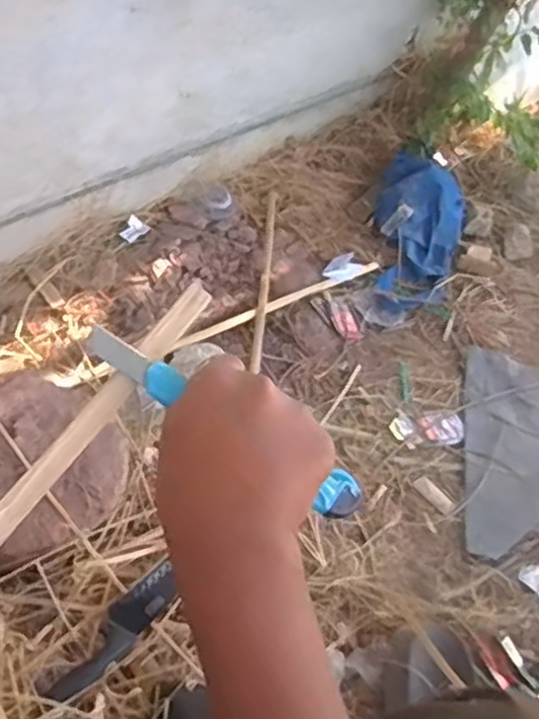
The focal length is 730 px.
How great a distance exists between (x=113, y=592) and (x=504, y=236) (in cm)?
103.4

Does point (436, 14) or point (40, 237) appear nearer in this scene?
point (40, 237)

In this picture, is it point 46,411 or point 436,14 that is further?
point 436,14

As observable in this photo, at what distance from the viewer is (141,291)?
117.2 cm

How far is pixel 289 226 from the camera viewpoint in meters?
1.355

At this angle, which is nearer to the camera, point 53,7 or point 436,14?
point 53,7

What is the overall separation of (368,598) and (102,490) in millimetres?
341

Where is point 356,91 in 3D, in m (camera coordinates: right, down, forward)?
(0.189, -0.584, 1.563)

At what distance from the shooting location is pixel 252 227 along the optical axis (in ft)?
4.351

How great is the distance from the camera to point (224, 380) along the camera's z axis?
0.378 meters

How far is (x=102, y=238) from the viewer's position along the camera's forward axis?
120.7 centimetres

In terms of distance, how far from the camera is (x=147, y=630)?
0.802 m

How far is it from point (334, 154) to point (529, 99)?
2.194ft

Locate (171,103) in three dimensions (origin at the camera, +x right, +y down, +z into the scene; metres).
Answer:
(-0.159, -0.416, 1.154)

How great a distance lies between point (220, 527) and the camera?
0.367m

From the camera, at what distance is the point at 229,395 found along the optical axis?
376 millimetres

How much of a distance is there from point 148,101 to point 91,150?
0.119 meters

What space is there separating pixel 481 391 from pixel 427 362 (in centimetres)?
9.6

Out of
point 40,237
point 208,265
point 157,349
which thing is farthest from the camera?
point 208,265

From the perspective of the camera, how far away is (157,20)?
1011mm

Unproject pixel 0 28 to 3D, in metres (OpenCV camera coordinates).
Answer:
(-0.322, -0.396, 0.838)

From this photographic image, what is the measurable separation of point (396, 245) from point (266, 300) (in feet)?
1.029

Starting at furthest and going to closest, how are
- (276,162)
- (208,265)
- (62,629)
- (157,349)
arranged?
(276,162), (208,265), (62,629), (157,349)
